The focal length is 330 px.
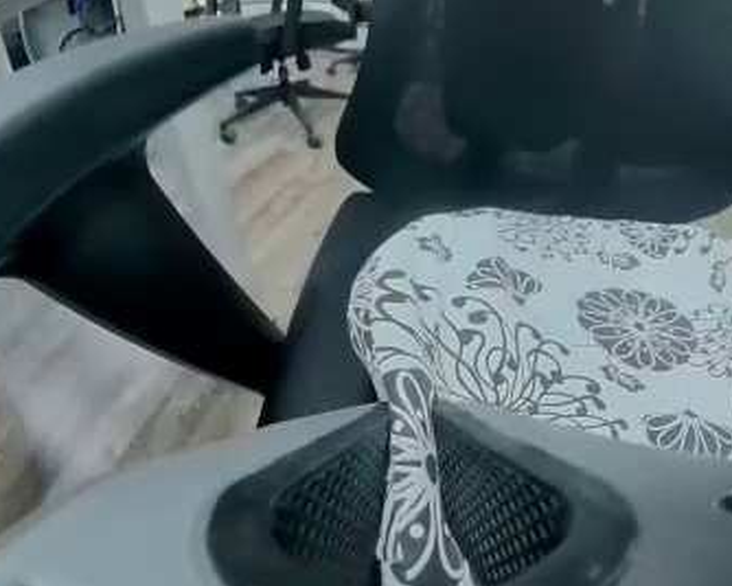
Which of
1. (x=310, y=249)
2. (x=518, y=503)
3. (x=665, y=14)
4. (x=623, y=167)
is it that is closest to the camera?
(x=518, y=503)

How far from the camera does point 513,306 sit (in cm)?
18.6

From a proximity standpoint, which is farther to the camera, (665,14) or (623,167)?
(623,167)

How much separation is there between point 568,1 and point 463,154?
0.16 metres

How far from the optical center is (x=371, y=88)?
0.789 ft

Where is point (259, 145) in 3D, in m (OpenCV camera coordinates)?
(-0.416, -0.548, 1.161)

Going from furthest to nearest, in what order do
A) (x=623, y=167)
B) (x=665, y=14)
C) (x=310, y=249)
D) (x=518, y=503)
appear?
1. (x=310, y=249)
2. (x=623, y=167)
3. (x=665, y=14)
4. (x=518, y=503)

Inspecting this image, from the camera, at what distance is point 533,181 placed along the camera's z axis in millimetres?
277

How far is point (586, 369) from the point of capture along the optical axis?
6.63 inches

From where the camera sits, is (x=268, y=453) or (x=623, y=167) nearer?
(x=268, y=453)

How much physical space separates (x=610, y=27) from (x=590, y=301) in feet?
0.73

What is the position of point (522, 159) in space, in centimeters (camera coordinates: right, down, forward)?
(14.2, -11.9, 26.3)

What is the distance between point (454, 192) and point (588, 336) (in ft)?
0.60

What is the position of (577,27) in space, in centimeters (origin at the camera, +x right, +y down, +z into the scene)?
(16.6, -20.5, 17.7)

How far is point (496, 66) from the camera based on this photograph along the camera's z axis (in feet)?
0.69

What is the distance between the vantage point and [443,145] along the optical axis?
0.27 meters

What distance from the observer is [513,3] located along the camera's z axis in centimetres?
17.6

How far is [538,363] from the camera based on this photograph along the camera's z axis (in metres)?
0.17

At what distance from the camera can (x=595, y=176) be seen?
0.26 meters

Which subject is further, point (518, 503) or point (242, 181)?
point (242, 181)

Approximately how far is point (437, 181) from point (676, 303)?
22.9cm

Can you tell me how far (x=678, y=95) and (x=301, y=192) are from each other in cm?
93.7

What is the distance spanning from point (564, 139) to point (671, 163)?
0.13 meters
